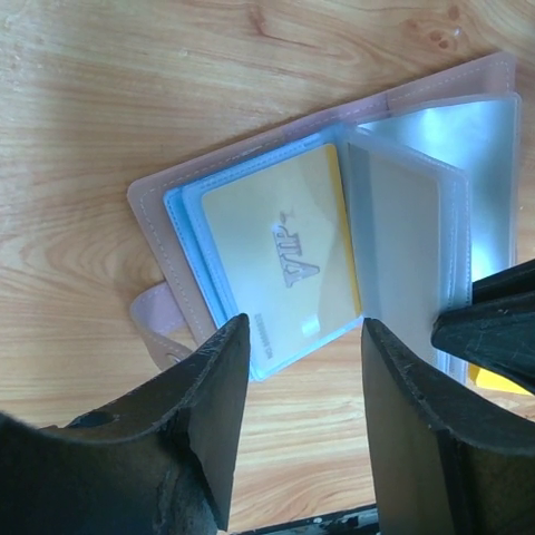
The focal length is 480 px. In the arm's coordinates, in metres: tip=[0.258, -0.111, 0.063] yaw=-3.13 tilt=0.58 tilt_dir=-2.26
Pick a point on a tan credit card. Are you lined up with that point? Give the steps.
Tan credit card: at (275, 212)
Going straight down, the gripper lands at: (259, 268)
Gap right in the picture: about 0.007 m
Gap up in the picture: about 0.022 m
Picture right, in the arm's axes = (cos(yaw), sin(yaw)) = (cos(-3.13), sin(-3.13)) = (-1.000, -0.012)
Picture up, in the arm's axes = (-sin(yaw), cos(yaw)) = (0.012, -1.000)
Move = gap right * picture right + gap up * picture up = 0.007 * (-1.000, -0.012) + 0.022 * (0.012, -1.000) = (-0.007, -0.022) m
New position = tip + move = (0.258, -0.111) + (-0.007, -0.022) = (0.251, -0.133) m
Distance to move = sqrt((-0.007)^2 + (-0.022)^2) = 0.023 m
Lined up (within 0.02 m)? 0.023 >= 0.02, so no
